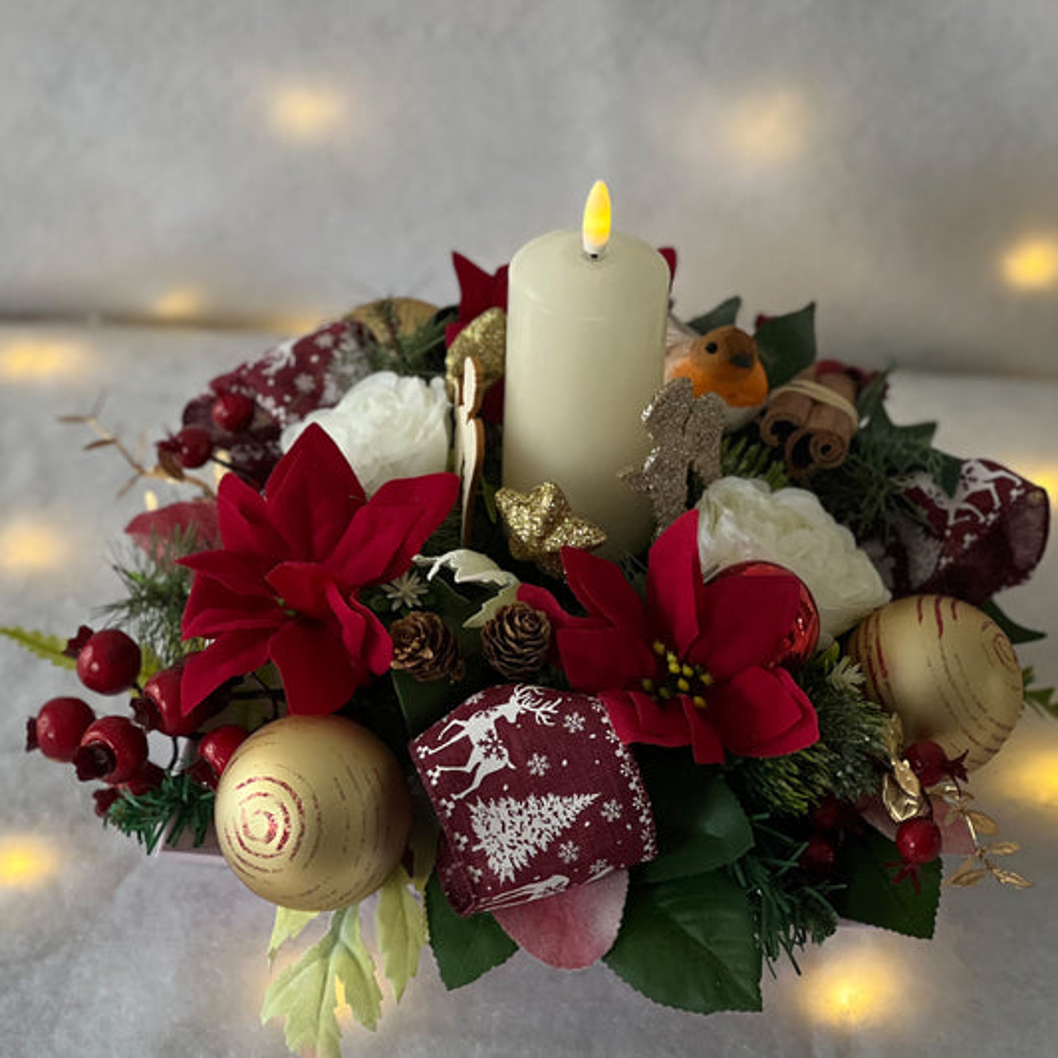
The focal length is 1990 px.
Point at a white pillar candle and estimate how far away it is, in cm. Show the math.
Pixel: (584, 368)
Edge pixels: (596, 185), (604, 550)
Apparent span = √((604 − 596)² + (550 − 185)²) = 365 px
True span ≈ 12.5 cm
Distance = focal length × true span ÷ apparent span = 1990 × 12.5 ÷ 365 = 68.2 cm
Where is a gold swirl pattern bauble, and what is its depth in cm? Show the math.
Pixel: (312, 812)
Edge pixels: (263, 727), (362, 898)
Apparent span = √((362 − 263)² + (898 − 727)²) = 198 px
True span ≈ 6.3 cm
Distance = focal length × true span ÷ apparent span = 1990 × 6.3 ÷ 198 = 63.3 cm
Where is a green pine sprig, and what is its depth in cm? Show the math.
Pixel: (820, 759)
Edge pixels: (763, 810), (868, 701)
Apparent span = √((868 − 763)² + (810 − 701)²) = 151 px
True span ≈ 5.0 cm
Distance = focal length × true span ÷ apparent span = 1990 × 5.0 ÷ 151 = 65.9 cm
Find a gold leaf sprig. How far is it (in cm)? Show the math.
Pixel: (130, 457)
Edge pixels: (60, 415), (211, 497)
Apparent span = √((211 − 60)² + (497 − 415)²) = 172 px
True span ≈ 6.9 cm
Distance = focal length × true span ÷ apparent span = 1990 × 6.9 ÷ 172 = 79.8 cm
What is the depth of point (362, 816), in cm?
63.5
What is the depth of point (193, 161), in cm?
100.3
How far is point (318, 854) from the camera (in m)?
0.627
